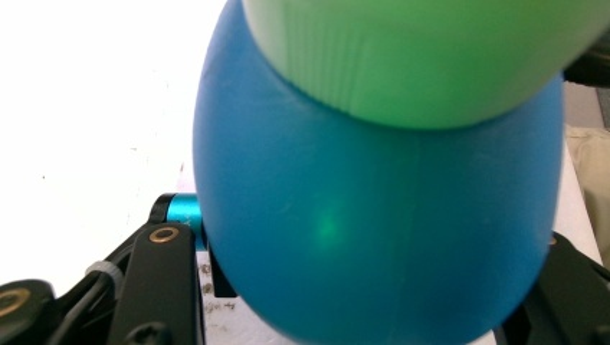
[request] Which is farther out, the surface at (154, 130) or the surface at (146, 16)?
[reply] The surface at (146, 16).
[request] I'd like the distance from the camera to the surface at (428, 240).
[reply] Around 2 inches.
[request] does the surface at (26, 112) exceed 20 inches in distance from the camera
[reply] No.
